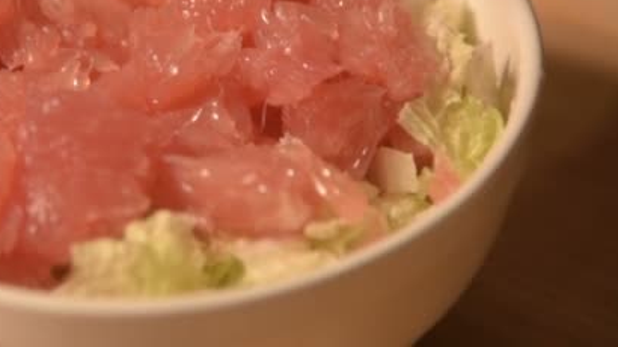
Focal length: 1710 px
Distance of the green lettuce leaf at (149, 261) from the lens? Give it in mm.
Depth: 306 mm.
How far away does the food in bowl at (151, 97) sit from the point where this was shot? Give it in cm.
Close to 34.0 cm.
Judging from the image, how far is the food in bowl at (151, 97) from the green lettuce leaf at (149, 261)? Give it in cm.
Estimated: 4.5 cm.
